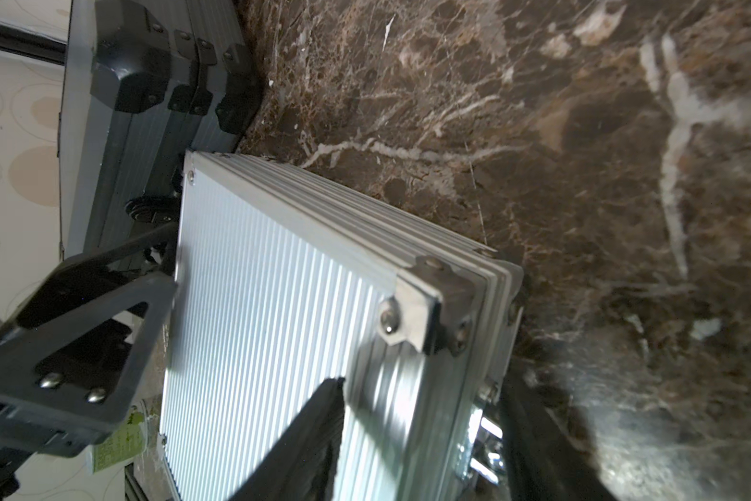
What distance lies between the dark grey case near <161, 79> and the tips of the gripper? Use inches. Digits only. 9.8
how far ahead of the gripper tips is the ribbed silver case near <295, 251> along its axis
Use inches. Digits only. 1.3
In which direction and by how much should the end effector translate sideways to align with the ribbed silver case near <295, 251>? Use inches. left by 1.8
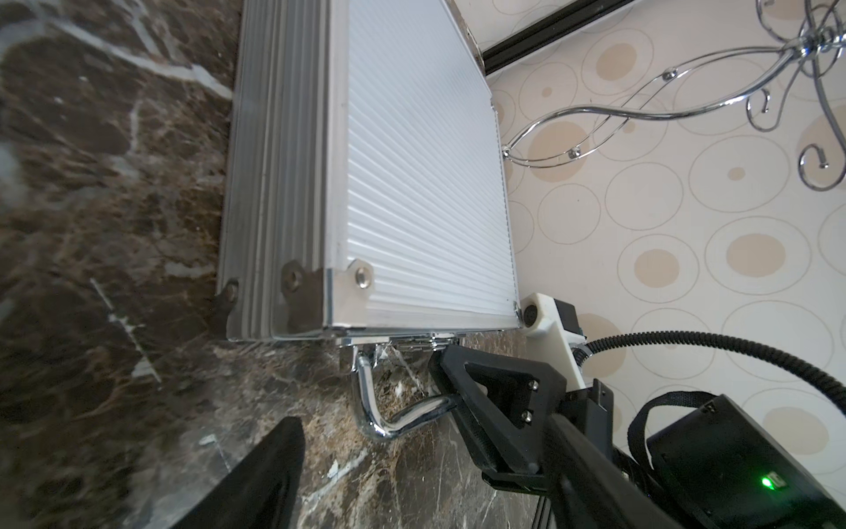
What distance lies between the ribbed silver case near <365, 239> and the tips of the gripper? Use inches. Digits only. 2.4
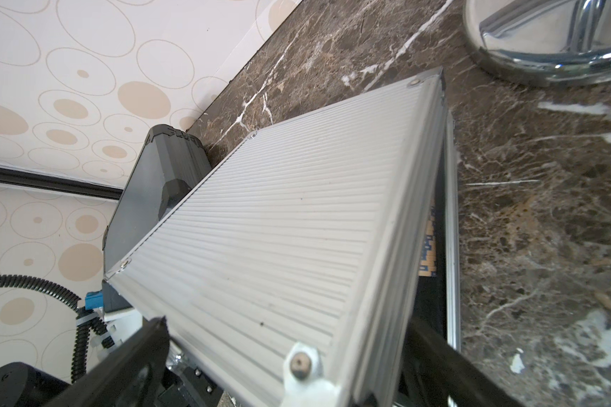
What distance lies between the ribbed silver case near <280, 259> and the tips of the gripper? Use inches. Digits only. 1.0
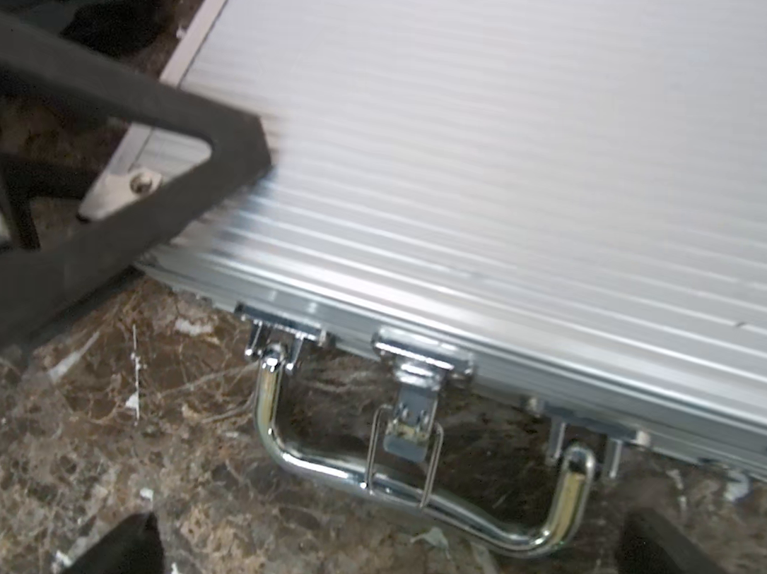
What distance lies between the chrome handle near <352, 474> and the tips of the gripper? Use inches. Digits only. 2.4
